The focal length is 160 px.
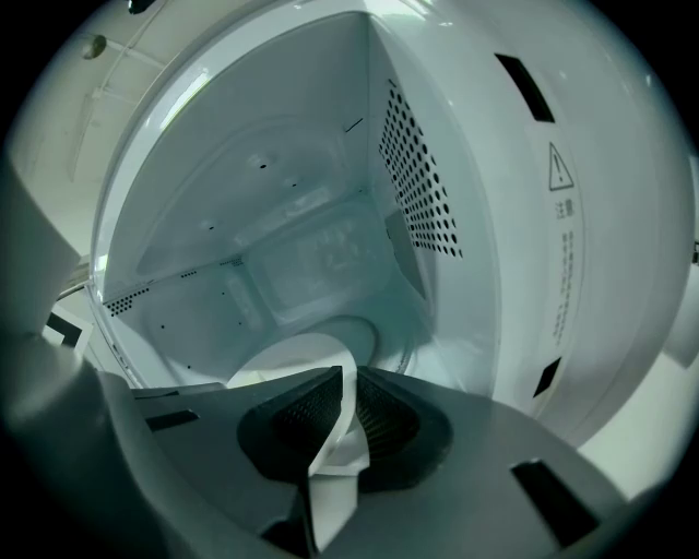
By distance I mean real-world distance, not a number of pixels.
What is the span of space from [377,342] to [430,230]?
0.141 m

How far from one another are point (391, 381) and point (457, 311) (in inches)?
2.06

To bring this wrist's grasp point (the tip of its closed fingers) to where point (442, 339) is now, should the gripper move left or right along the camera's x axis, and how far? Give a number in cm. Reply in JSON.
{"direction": "right", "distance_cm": 7.1}

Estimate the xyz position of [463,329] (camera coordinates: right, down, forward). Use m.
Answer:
(0.049, 0.020, 0.062)

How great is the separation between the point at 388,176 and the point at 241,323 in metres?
0.335

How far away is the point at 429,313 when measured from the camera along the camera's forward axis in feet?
0.396

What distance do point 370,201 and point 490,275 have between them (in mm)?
253

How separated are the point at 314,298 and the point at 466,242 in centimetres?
31.8

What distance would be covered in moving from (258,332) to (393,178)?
1.121 feet

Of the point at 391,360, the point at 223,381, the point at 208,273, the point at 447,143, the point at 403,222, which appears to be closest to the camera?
the point at 447,143

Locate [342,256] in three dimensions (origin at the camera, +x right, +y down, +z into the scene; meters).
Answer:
(-0.014, -0.049, 0.302)

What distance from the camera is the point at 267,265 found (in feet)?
1.050

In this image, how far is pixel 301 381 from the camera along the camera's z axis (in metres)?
0.079

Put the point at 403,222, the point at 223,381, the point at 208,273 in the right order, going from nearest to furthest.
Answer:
the point at 403,222 → the point at 223,381 → the point at 208,273

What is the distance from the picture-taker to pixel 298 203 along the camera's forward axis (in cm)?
22.0

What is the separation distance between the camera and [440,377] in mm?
103

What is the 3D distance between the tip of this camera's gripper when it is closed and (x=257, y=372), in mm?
108

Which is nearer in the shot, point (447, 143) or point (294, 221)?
point (447, 143)

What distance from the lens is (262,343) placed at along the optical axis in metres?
0.285

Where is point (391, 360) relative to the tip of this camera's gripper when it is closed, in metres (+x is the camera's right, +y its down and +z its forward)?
(0.045, 0.019, 0.035)

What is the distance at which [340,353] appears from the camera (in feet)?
0.446

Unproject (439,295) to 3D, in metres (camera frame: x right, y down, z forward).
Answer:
(0.049, 0.007, 0.084)

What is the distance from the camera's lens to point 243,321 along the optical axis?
28.5 centimetres

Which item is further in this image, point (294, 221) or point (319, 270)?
point (319, 270)

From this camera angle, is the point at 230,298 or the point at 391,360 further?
the point at 230,298

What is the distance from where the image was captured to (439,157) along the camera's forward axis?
0.119 feet

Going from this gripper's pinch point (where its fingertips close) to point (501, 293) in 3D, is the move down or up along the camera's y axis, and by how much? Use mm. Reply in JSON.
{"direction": "up", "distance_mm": 50}
